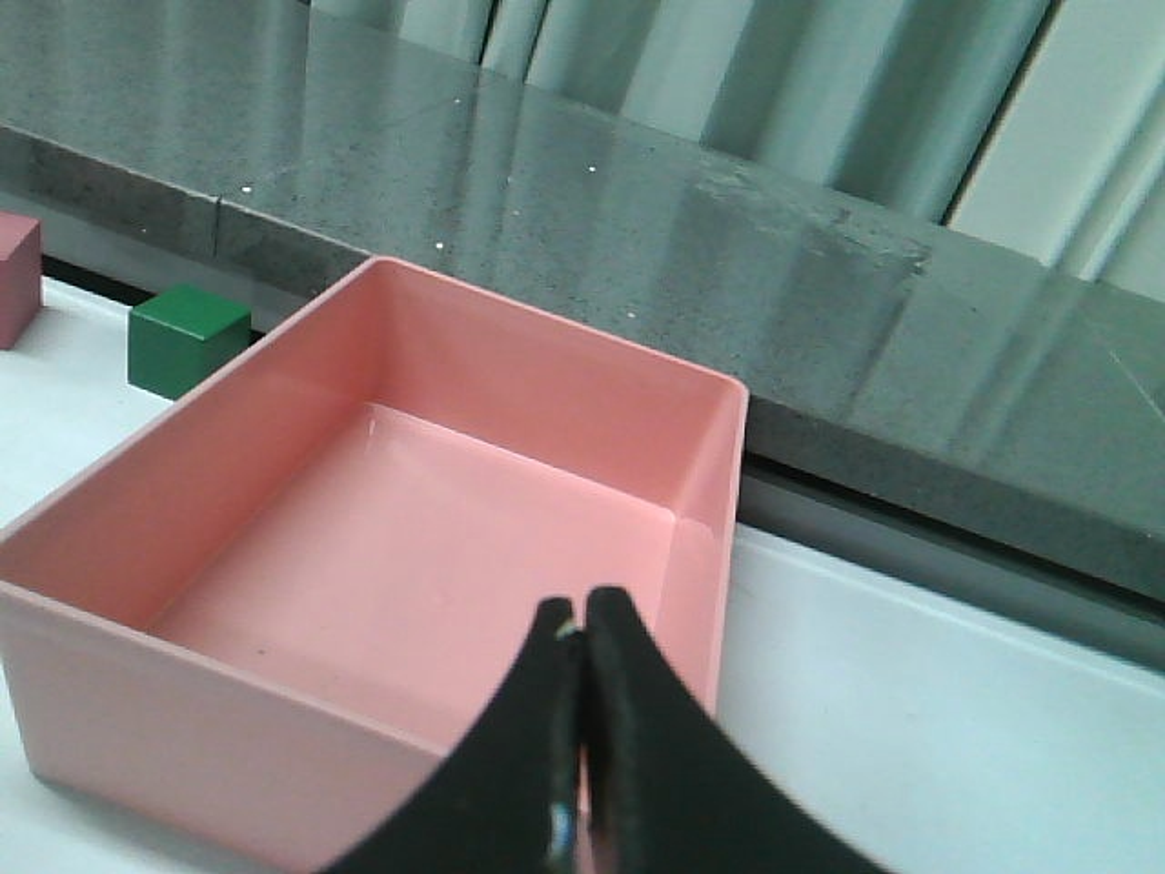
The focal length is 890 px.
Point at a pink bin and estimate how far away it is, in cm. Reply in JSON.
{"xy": [219, 729], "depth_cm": 28.2}
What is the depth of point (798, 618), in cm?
51.9
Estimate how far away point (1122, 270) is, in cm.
100.4
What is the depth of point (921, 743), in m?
0.46
